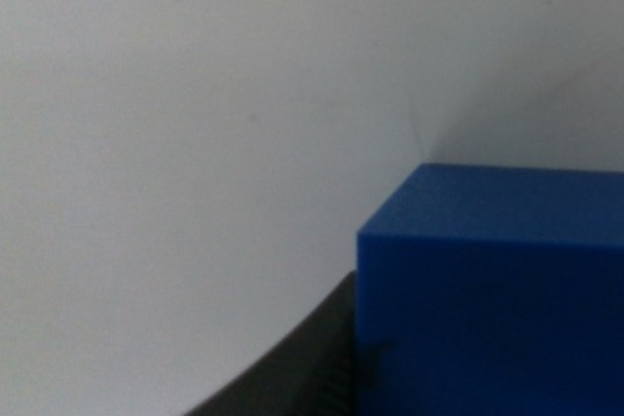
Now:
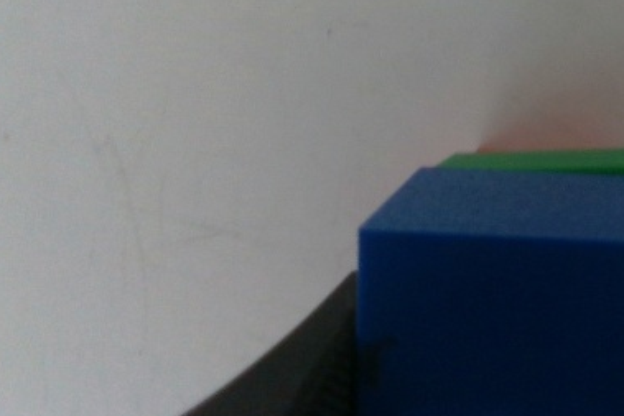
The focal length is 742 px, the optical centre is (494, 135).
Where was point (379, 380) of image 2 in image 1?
on the gripper
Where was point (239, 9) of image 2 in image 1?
out of view
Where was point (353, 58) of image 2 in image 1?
out of view
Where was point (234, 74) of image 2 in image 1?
out of view
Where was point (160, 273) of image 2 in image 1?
out of view
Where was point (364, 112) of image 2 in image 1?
out of view
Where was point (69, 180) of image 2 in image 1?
out of view
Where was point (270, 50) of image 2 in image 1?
out of view
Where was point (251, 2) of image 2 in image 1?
out of view
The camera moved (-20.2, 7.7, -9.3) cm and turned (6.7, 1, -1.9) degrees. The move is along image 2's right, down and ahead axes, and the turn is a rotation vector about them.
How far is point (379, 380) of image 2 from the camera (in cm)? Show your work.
Match in image 1: it moves with the camera, so can't triangulate
Depth by eye ≈ 9.7 cm
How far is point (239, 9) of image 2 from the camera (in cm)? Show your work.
Match in image 1: out of view, so can't triangulate
Depth by eye ≈ 24.1 cm
